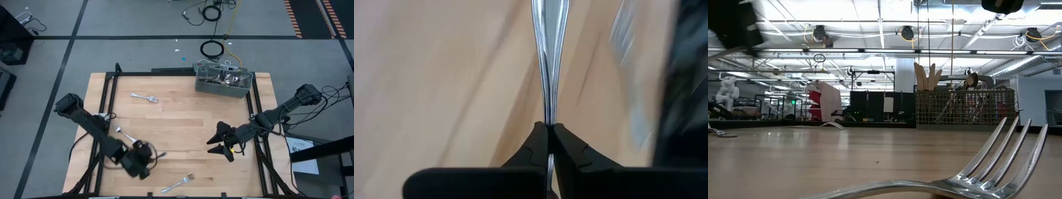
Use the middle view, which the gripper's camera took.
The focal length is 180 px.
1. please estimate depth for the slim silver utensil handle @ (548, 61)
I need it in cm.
9
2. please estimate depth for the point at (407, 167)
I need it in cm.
16
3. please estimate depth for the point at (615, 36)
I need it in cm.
25
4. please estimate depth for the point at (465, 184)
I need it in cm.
4
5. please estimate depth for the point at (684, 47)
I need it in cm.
28
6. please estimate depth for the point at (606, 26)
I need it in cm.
25
